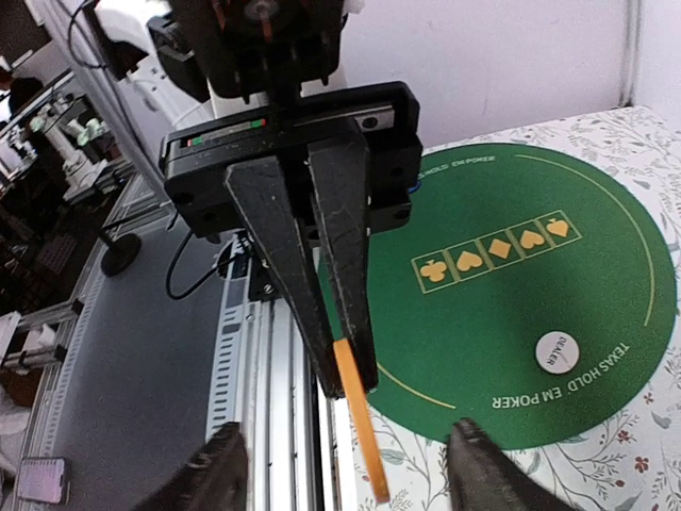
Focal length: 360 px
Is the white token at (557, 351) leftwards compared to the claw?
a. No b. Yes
a.

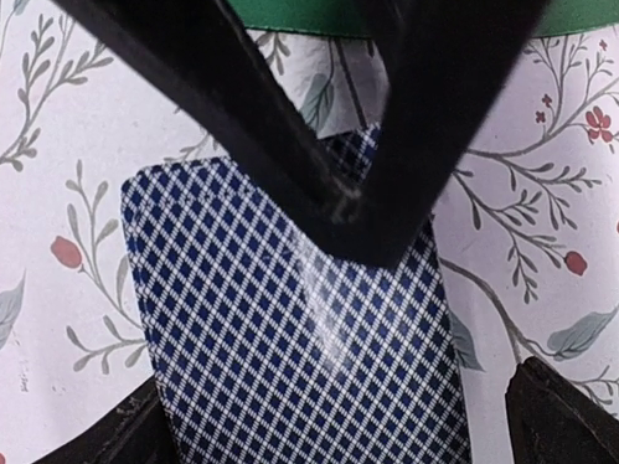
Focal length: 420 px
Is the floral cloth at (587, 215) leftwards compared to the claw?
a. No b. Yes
a.

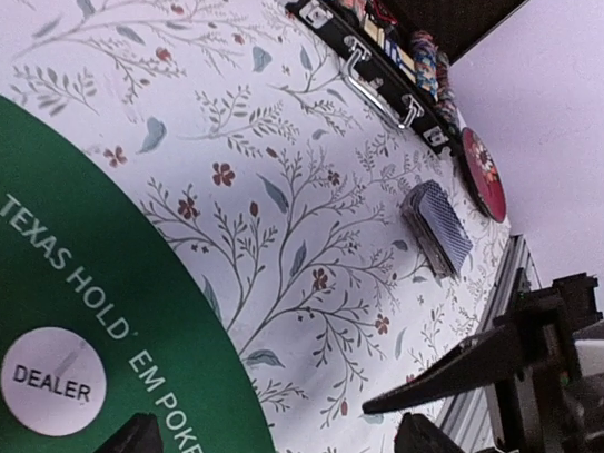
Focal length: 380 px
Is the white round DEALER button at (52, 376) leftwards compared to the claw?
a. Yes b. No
a.

